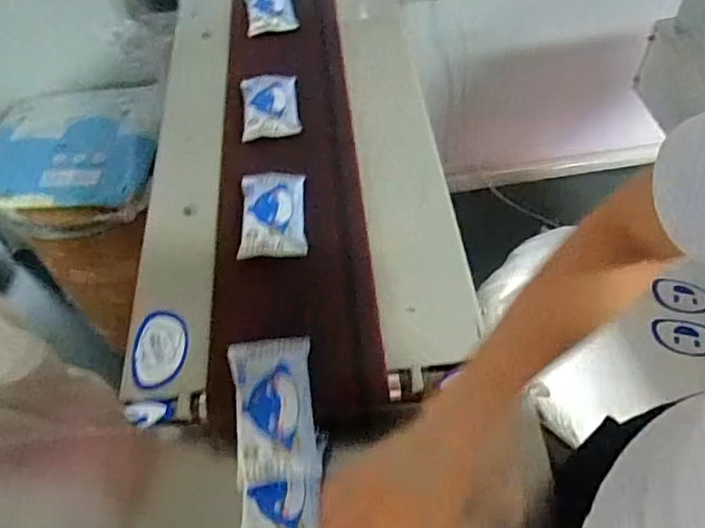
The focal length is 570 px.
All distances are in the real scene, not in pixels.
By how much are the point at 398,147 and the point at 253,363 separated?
1.07 m

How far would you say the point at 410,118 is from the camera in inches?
60.50

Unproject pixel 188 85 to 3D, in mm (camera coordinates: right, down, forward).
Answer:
(-243, -264, 851)

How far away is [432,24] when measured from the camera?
1.40 metres

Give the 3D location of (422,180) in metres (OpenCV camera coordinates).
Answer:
(0.199, -0.238, 1.631)

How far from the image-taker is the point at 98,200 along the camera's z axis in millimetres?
1173

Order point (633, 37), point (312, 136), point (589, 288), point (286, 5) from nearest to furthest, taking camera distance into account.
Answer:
point (589, 288), point (312, 136), point (286, 5), point (633, 37)

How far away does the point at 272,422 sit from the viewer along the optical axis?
1.965 feet

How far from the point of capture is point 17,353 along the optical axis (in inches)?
33.03

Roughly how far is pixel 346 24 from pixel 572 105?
2.643ft

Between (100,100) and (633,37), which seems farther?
(633,37)

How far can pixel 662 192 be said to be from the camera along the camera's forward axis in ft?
1.05

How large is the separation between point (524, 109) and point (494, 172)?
9.90 inches

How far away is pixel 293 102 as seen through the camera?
912 mm

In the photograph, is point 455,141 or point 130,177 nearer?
point 130,177

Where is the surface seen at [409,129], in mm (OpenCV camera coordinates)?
(153, -363, 1553)

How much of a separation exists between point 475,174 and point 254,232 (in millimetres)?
1302

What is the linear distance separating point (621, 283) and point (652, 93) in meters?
1.01

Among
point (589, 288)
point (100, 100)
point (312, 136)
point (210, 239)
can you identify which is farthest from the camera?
point (100, 100)

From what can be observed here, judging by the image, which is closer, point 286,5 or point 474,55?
point 286,5

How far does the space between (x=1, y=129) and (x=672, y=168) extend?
52.94 inches

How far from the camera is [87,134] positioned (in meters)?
1.20

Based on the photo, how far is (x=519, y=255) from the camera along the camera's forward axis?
3.405 ft
